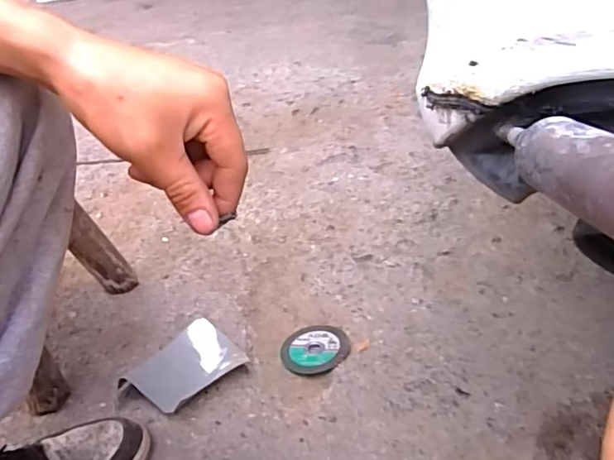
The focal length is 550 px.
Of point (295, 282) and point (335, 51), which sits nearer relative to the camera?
point (295, 282)

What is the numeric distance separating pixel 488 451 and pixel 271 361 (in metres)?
0.271

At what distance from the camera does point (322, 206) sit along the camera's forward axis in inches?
38.00

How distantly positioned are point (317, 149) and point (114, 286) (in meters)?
0.539

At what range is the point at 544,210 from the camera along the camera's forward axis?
93.4 cm

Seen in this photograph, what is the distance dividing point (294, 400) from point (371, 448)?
0.343 feet

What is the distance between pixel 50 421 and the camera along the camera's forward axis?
62.2cm

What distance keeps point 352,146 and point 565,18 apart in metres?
0.942

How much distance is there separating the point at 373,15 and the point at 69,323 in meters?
1.777

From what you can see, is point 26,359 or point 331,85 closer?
point 26,359

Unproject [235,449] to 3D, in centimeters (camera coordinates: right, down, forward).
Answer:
(-7.5, 23.0, 57.2)

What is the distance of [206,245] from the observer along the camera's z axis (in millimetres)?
907

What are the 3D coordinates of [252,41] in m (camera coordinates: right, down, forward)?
(-0.201, -0.698, 2.029)

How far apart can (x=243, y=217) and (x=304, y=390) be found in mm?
397

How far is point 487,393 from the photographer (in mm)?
609

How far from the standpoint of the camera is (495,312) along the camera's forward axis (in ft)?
2.330

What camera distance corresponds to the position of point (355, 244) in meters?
0.877

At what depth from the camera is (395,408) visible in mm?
605

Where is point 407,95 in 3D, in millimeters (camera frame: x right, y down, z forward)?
(255, -342, 1390)

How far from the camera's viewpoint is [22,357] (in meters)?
0.414

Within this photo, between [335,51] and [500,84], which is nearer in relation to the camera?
[500,84]

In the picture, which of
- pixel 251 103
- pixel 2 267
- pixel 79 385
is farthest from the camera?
pixel 251 103

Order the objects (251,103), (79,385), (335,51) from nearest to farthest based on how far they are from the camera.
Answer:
(79,385)
(251,103)
(335,51)
